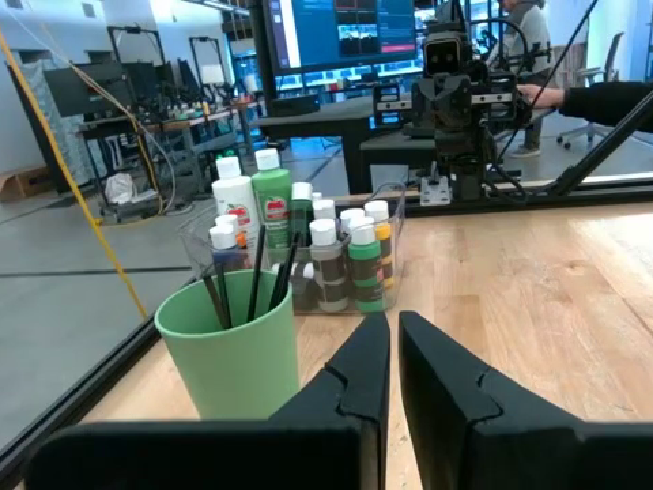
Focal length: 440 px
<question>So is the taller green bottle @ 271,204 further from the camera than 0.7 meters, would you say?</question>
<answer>No</answer>
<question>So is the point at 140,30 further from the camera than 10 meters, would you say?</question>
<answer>No</answer>
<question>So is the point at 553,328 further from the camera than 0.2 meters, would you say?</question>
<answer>Yes</answer>
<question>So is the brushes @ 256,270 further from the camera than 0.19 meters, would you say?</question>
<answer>Yes</answer>
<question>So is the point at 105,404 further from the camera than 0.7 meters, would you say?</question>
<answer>No</answer>
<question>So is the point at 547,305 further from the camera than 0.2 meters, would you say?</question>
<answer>Yes</answer>
